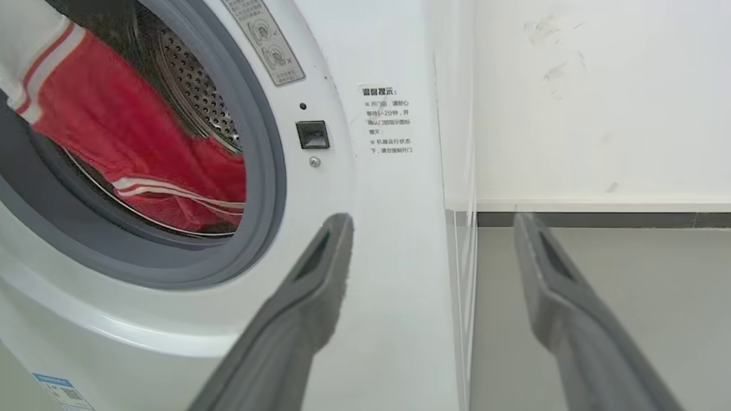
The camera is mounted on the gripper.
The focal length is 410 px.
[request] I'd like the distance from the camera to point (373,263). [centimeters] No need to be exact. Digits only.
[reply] 34
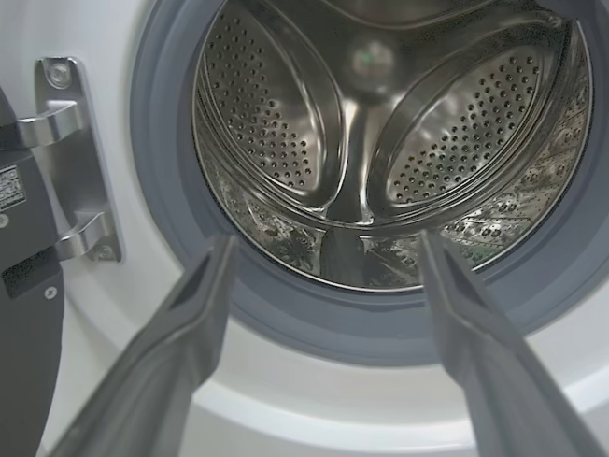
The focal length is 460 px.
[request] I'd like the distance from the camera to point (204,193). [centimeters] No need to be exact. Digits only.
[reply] 37
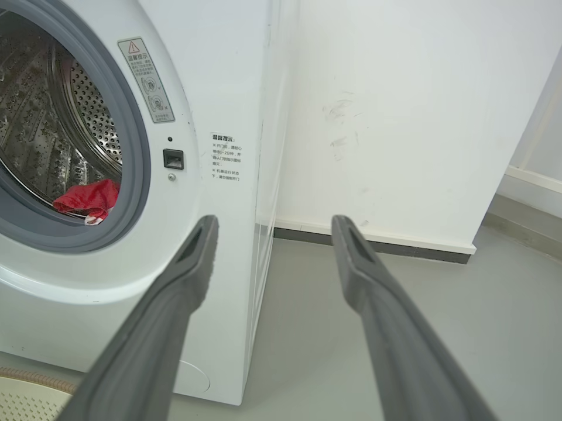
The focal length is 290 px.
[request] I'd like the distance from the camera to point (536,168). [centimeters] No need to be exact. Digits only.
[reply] 122
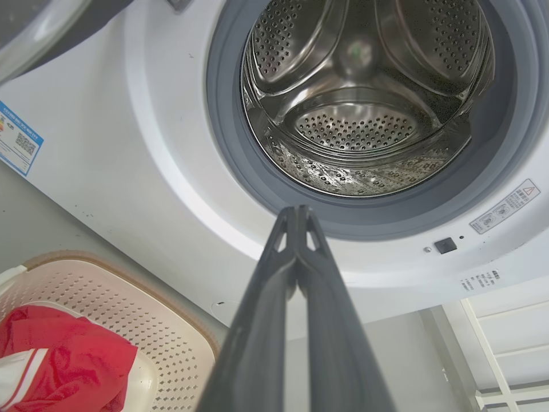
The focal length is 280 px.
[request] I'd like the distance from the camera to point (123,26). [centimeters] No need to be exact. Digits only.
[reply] 27
